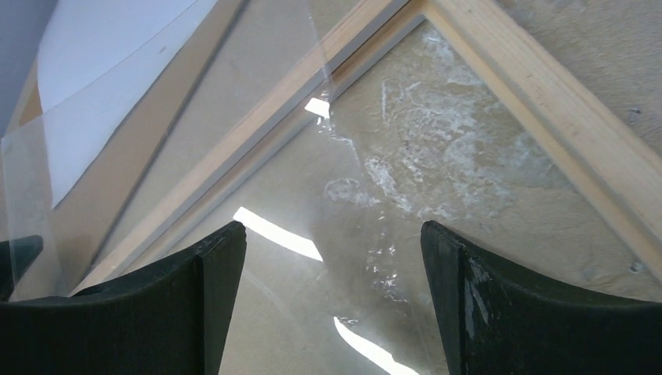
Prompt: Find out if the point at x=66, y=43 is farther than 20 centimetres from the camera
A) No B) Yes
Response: B

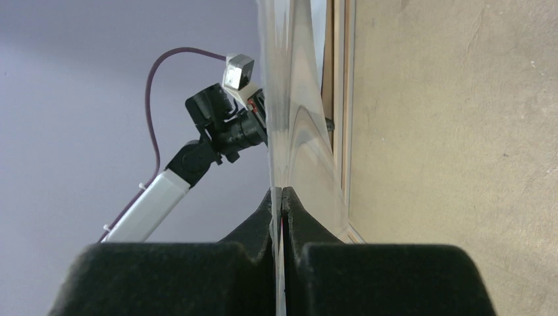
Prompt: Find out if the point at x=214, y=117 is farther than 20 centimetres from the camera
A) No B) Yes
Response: B

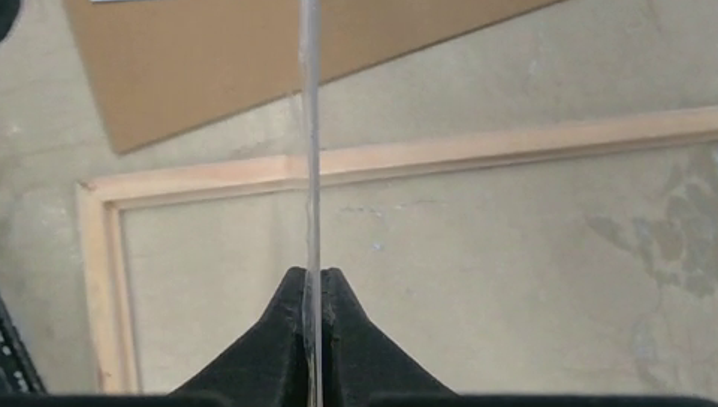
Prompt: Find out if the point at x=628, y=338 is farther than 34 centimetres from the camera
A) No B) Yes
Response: B

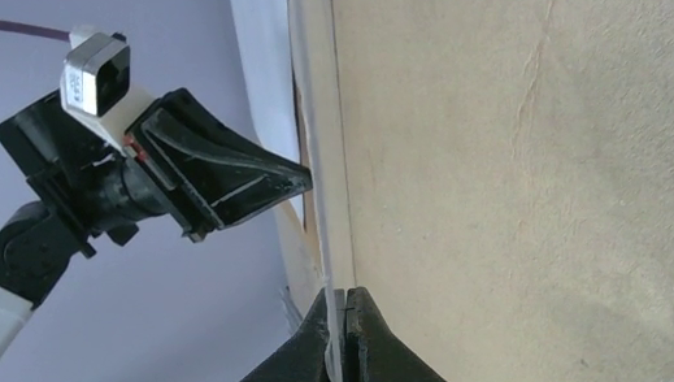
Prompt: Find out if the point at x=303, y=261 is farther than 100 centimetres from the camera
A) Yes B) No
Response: B

